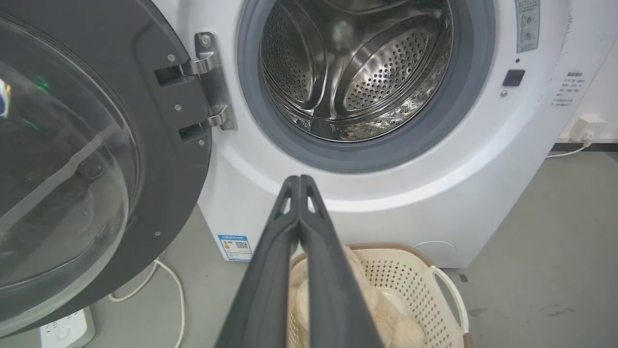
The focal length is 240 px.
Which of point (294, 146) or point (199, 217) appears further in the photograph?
point (199, 217)

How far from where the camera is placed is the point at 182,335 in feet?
1.657

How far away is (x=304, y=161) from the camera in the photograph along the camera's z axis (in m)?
0.416

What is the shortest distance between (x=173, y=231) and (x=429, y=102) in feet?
1.531

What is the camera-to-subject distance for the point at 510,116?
33.2 cm

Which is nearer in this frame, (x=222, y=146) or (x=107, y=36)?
(x=107, y=36)

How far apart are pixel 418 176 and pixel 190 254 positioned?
0.628m

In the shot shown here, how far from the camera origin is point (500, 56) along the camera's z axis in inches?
11.35

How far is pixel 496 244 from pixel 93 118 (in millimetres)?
891

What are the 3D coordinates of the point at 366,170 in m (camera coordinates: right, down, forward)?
(0.112, 0.006, 0.419)

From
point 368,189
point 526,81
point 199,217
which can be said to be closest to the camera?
point 526,81

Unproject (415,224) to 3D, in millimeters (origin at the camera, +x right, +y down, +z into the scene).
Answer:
(222, 112, 463)

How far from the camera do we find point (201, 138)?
0.324 m

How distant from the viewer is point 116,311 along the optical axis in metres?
0.557

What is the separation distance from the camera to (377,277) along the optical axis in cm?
53.8

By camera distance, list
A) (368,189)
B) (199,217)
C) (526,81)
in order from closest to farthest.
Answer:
(526,81), (368,189), (199,217)

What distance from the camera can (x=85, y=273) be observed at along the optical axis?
24.1 centimetres

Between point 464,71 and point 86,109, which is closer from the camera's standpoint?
point 86,109

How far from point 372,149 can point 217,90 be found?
0.920 ft

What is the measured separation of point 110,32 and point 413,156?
422 millimetres

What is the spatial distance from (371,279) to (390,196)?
22.9 cm

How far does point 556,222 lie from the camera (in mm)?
667

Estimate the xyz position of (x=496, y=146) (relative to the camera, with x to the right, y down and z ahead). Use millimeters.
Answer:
(298, -33, 351)
